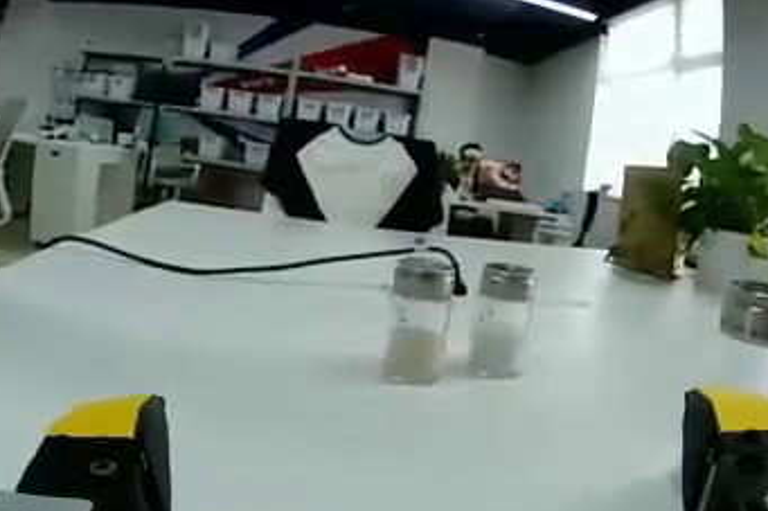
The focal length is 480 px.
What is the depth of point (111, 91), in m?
4.22
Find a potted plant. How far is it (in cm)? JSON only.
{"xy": [742, 196], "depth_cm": 81.2}
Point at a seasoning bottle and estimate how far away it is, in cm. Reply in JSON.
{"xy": [507, 284], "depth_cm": 36.6}
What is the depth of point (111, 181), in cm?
309.3
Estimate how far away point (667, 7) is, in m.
3.39
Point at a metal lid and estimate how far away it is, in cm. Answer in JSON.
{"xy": [422, 275], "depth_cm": 33.7}
